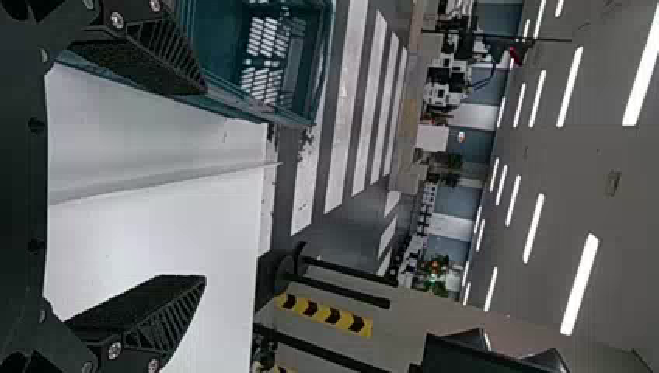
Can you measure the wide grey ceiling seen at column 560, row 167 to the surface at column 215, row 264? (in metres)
About 5.85 metres
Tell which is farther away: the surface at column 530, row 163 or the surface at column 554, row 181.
The surface at column 530, row 163
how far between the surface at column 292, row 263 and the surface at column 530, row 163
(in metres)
About 6.32 metres
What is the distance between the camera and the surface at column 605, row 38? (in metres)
About 4.36 metres
